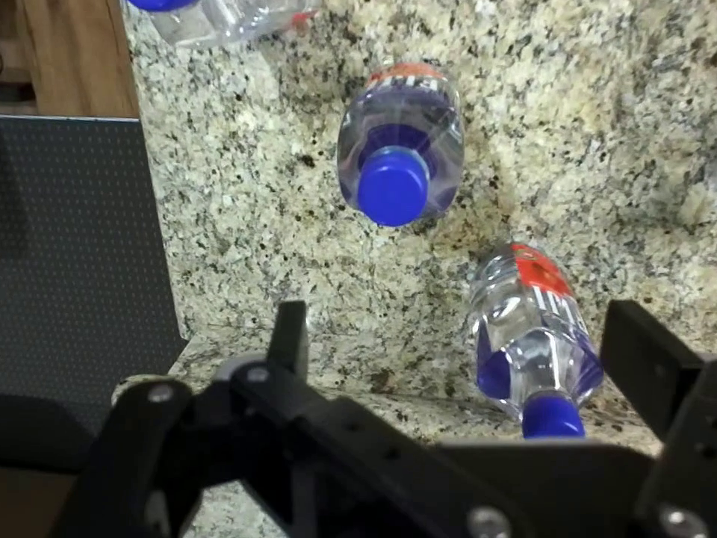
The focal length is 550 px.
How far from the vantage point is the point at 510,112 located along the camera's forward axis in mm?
382

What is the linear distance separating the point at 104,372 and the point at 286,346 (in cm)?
179.2

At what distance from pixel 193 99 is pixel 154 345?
4.476 ft

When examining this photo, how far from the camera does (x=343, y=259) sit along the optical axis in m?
0.452

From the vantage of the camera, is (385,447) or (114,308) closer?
(385,447)

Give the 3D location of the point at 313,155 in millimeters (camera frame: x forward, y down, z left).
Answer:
(416, -86, 34)

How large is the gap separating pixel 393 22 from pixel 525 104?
10.6 centimetres

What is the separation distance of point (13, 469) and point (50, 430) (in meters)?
0.203

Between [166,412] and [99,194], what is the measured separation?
1.483m

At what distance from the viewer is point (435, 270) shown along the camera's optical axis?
1.460 ft

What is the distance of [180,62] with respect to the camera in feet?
1.305

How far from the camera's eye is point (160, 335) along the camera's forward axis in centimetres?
161.2

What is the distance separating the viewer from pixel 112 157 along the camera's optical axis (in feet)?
4.491

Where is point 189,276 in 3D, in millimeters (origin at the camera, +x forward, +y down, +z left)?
(480, 6, 149)

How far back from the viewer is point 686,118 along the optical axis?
1.211ft

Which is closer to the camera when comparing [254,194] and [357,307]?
[254,194]

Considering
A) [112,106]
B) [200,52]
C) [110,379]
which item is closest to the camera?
[200,52]

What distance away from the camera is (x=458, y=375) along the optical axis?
434 mm

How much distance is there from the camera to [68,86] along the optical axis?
4.292 feet

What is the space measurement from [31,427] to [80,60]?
128.7 cm

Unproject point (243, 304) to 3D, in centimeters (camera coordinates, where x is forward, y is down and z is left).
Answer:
(48.6, 3.2, 10.2)

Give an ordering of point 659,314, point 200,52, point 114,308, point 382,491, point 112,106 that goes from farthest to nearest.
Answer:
point 114,308
point 112,106
point 659,314
point 200,52
point 382,491

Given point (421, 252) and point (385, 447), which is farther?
point (421, 252)
